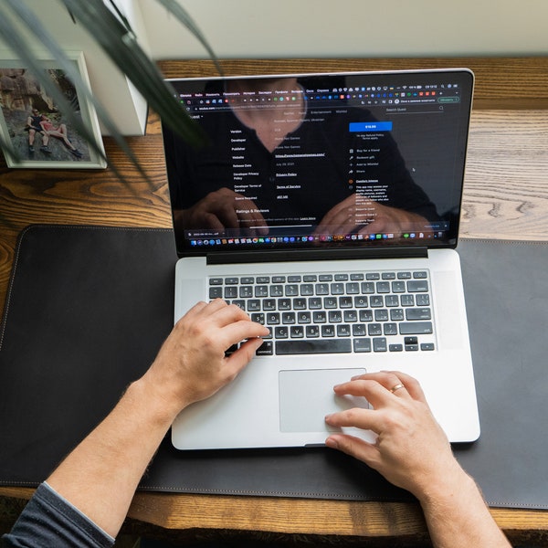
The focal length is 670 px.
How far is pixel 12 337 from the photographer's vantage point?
101 centimetres

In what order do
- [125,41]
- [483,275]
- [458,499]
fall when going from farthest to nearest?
[483,275]
[458,499]
[125,41]

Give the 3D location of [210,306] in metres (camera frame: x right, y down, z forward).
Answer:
(-0.09, 0.05, 0.93)

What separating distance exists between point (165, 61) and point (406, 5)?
439 millimetres

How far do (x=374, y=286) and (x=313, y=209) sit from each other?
0.14 meters

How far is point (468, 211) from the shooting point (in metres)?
1.08

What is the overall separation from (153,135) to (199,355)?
455mm

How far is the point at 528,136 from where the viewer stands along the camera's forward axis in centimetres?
113

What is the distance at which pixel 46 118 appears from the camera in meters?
1.05

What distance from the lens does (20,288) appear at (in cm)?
104

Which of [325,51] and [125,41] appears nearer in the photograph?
[125,41]

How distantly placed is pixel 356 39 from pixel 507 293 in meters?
0.51

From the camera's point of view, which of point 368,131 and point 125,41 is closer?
point 125,41

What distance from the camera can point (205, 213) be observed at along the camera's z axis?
3.17ft

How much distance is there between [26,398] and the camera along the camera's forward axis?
962 mm

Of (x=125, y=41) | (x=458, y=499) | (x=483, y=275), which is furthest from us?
(x=483, y=275)

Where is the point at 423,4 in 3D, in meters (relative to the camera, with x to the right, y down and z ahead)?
(0.25, -0.45, 1.11)

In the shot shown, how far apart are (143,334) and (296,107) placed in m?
0.40

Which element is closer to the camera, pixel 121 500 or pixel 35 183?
pixel 121 500

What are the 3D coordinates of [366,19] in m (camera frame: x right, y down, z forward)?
(0.16, -0.43, 1.13)

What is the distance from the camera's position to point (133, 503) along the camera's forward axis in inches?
35.0

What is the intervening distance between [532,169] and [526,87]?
164 millimetres

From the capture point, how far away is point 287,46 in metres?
1.19
